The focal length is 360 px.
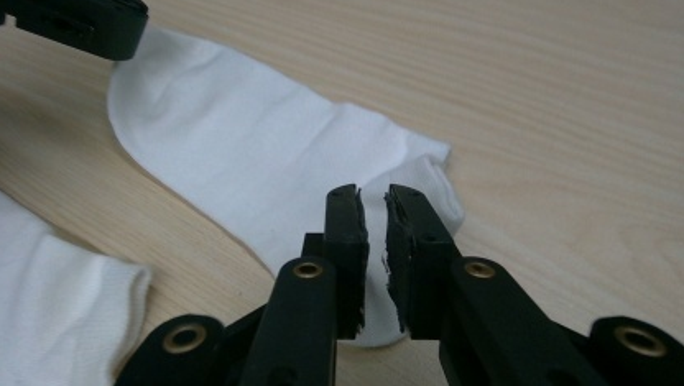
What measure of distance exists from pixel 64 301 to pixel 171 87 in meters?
0.111

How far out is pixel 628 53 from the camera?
0.199 metres

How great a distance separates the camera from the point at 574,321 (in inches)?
4.80

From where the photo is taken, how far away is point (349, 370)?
0.377 feet

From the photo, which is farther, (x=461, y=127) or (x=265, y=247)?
(x=461, y=127)

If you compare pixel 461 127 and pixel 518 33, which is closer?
pixel 461 127

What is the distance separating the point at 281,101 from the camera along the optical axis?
0.177 m

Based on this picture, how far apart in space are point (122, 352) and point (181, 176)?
0.239 ft

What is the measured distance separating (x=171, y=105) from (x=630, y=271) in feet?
0.695

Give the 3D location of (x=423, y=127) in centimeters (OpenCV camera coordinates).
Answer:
(3.9, -3.1, 17.0)

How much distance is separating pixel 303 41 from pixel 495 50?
0.361 ft

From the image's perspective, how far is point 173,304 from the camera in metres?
0.127

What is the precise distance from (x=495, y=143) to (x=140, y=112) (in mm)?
172

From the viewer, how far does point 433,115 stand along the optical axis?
0.572ft

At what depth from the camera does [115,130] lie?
0.546 ft

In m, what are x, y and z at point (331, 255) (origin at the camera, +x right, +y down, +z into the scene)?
(-0.002, 0.013, 0.073)

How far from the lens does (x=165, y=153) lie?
0.164 meters

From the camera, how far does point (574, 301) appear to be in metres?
0.125

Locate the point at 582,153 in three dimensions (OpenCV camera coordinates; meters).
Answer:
(0.109, -0.018, 0.161)

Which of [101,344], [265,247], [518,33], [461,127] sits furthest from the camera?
[518,33]

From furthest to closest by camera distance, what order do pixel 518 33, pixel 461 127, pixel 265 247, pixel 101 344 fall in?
pixel 518 33 → pixel 461 127 → pixel 265 247 → pixel 101 344

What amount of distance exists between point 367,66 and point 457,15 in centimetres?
7.5

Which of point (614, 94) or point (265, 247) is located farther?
point (614, 94)
